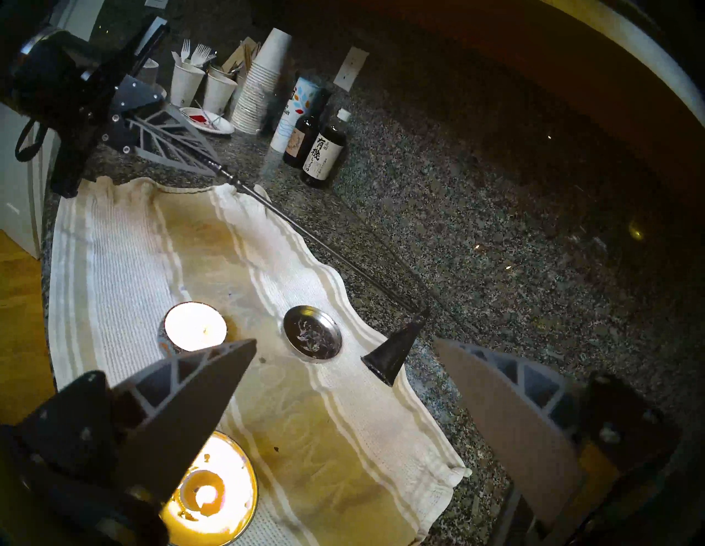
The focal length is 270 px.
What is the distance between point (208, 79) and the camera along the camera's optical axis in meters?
0.672

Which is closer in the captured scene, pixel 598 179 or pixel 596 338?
pixel 598 179

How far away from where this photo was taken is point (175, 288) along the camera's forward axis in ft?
0.933

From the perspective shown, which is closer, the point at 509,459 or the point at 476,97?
the point at 509,459

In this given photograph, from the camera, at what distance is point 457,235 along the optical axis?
21.86 inches

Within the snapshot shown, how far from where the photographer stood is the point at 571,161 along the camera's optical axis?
40.3 cm

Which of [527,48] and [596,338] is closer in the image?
[527,48]

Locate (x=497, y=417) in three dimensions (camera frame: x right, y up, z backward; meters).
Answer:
(0.044, -0.043, -0.072)

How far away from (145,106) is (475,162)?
54.0 centimetres

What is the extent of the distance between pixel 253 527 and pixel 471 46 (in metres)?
0.770

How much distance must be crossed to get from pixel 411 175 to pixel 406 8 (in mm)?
355

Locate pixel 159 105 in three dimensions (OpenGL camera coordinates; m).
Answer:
(-0.136, 0.119, -0.167)

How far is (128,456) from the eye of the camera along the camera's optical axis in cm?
4.6

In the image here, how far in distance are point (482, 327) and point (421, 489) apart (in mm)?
376

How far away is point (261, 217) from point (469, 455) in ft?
1.630

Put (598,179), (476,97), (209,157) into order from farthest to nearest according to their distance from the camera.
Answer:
(476,97)
(598,179)
(209,157)

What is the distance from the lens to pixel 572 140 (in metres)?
0.394

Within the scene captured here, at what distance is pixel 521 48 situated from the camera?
0.327 meters

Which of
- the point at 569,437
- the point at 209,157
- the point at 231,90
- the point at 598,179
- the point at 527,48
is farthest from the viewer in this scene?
the point at 231,90

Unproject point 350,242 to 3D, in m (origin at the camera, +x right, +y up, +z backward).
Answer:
(0.004, 0.062, -0.590)

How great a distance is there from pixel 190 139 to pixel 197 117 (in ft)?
2.071

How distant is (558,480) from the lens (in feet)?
0.153

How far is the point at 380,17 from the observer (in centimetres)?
57.7
